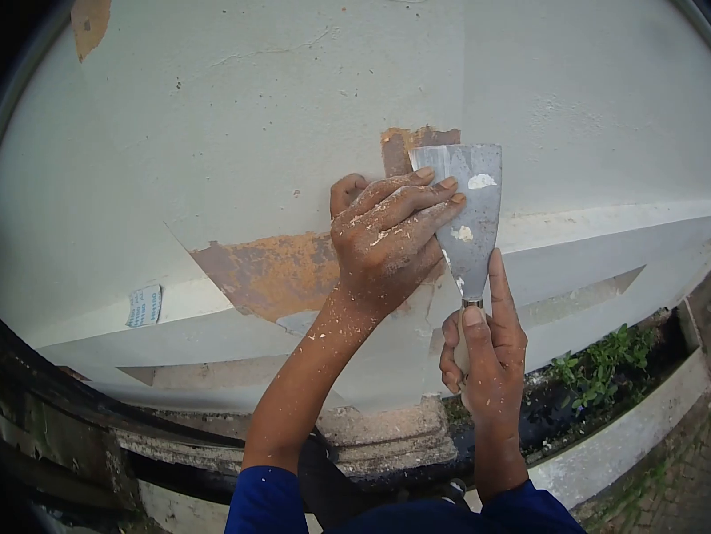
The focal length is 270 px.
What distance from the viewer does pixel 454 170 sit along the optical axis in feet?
0.61

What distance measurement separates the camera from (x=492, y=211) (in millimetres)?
186

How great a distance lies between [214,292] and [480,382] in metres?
0.34

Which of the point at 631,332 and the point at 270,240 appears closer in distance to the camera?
the point at 270,240

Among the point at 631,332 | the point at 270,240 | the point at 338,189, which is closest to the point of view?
the point at 338,189

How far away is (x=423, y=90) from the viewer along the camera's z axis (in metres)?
0.15

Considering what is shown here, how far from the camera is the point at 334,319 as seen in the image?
23.5 centimetres

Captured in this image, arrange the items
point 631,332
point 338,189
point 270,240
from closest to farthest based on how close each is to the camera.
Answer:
point 338,189
point 270,240
point 631,332

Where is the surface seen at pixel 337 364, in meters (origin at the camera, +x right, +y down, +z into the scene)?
(-0.018, 0.090, 0.240)

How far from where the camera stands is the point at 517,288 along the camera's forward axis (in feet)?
1.26

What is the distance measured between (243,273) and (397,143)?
0.667ft

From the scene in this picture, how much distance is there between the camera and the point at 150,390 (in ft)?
3.94

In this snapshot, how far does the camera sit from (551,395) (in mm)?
1461

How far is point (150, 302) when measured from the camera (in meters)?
0.36

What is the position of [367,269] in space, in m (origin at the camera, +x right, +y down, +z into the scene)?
(0.008, 0.001, 0.175)

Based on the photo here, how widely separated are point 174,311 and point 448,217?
1.270 feet

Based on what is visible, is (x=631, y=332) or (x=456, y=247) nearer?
(x=456, y=247)

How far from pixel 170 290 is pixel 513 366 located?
45.5cm

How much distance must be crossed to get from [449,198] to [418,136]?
5.1cm

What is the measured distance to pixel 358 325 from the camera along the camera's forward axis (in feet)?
0.74

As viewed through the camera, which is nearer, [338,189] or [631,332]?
[338,189]

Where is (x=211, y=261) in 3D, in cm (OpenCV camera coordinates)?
(-15.2, -0.7, 26.0)

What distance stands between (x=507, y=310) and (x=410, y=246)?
9.4 cm
